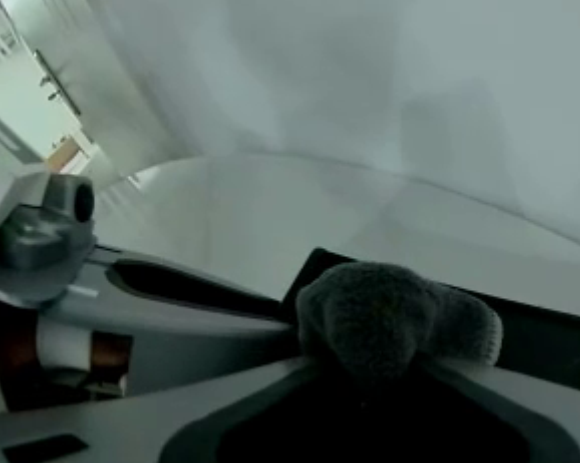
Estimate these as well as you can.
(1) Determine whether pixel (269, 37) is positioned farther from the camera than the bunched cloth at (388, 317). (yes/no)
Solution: yes
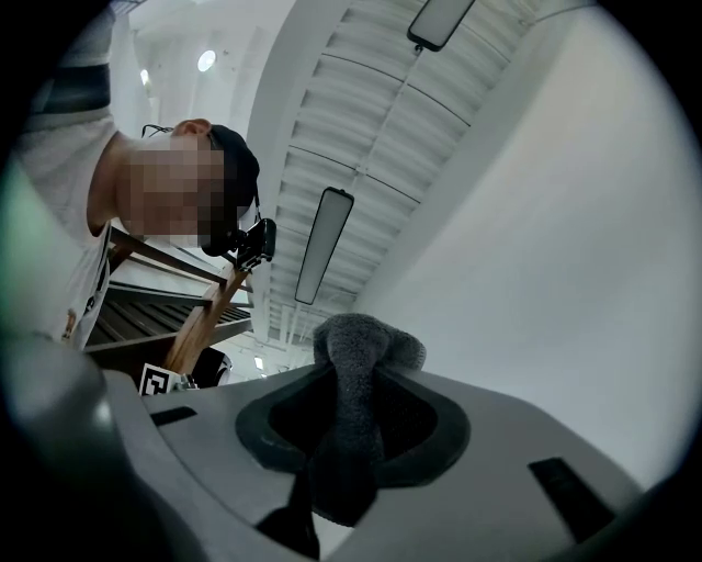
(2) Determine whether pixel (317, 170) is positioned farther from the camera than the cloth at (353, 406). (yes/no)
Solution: yes
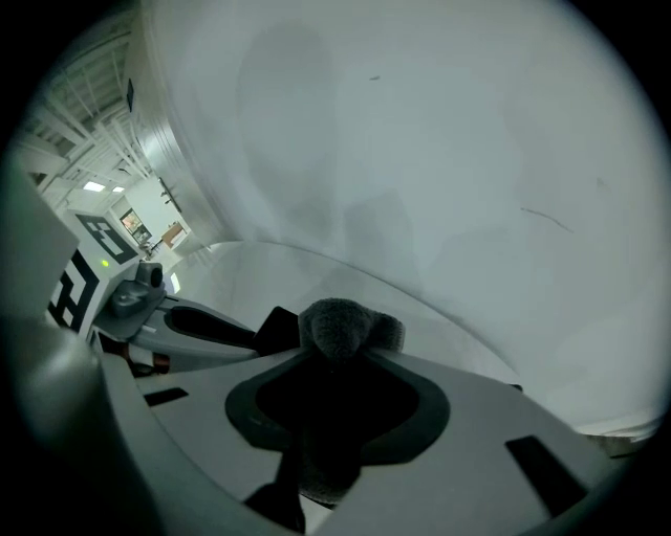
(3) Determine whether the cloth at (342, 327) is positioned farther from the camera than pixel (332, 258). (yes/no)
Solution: no
